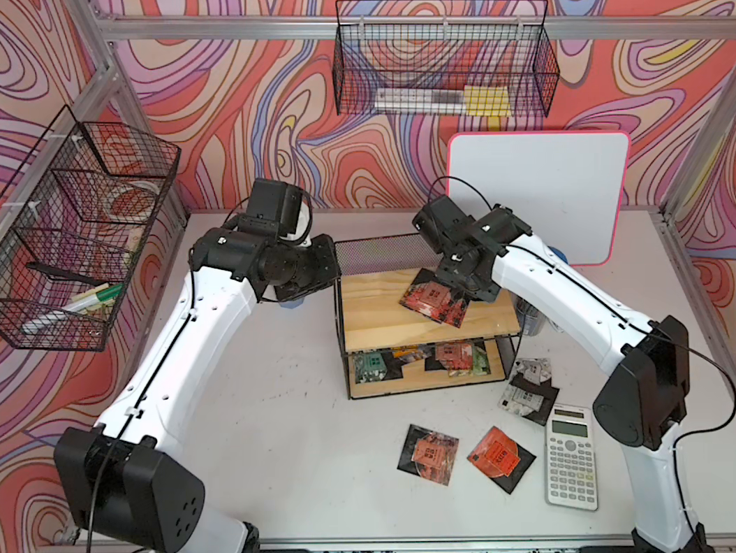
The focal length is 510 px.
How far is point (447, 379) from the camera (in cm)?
94.0
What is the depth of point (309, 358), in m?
0.976
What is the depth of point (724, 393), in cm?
93.7
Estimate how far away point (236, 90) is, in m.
1.026
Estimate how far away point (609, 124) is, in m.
1.095
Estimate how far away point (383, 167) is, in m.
1.173
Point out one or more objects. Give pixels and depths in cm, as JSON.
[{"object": "white patterned tea bag", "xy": [530, 391], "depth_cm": 92.2}, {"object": "black wire two-tier shelf", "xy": [389, 345], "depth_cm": 80.3}, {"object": "yellow sticky notes", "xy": [478, 96], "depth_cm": 92.4}, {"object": "green tea bag lower shelf", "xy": [370, 366], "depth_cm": 94.6}]
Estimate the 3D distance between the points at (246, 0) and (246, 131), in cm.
27.7
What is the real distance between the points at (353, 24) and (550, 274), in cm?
58.2
